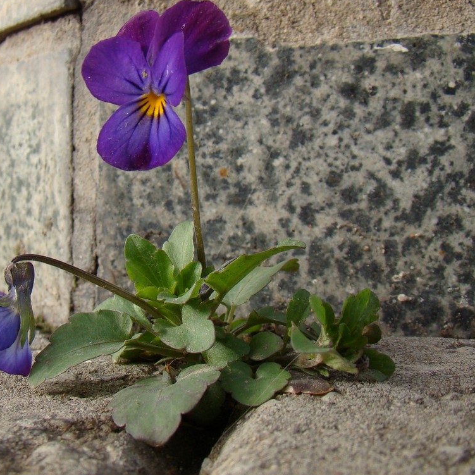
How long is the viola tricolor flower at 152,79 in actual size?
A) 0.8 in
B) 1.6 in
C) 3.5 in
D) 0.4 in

B

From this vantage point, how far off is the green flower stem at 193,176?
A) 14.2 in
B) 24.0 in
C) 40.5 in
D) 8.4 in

D

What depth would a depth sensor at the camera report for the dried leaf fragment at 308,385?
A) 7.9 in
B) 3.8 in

A

